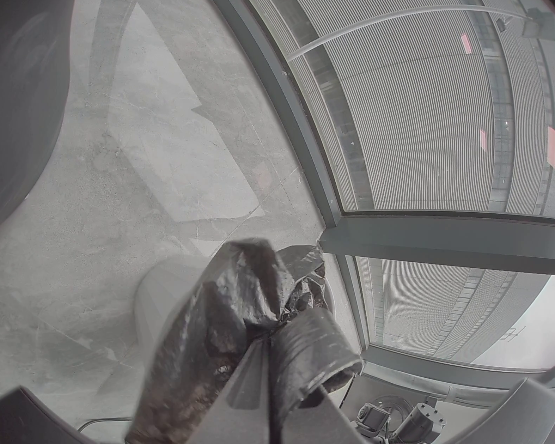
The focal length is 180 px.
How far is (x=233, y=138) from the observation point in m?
0.372

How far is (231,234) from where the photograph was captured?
1.225 ft

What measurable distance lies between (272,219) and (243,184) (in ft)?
0.387

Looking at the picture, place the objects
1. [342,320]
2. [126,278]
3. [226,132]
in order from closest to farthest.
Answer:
[126,278] → [226,132] → [342,320]

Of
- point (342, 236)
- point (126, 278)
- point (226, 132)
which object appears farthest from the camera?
point (342, 236)

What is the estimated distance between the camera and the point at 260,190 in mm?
431

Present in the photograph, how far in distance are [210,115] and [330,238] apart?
1.588ft

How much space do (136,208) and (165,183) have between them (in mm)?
65

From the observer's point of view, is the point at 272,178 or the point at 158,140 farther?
the point at 272,178

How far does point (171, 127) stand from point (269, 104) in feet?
0.915

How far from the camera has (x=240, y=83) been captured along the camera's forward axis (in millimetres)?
380

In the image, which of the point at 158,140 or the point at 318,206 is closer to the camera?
the point at 158,140

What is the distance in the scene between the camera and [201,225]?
32.9cm

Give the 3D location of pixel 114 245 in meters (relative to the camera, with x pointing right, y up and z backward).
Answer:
(-0.244, -0.030, -0.212)

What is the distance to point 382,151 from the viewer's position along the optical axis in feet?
1.440

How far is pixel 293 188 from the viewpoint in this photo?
526mm

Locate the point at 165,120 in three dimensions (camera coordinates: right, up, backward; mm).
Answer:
(-189, 179, -263)

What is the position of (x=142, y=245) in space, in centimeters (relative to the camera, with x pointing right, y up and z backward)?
(-21.7, -3.3, -24.9)

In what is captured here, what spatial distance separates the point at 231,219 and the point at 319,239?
34.7 centimetres

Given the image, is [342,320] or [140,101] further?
[342,320]

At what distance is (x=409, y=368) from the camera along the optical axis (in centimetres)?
95.5

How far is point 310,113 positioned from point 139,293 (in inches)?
21.84

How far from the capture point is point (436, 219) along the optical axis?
43.2 centimetres
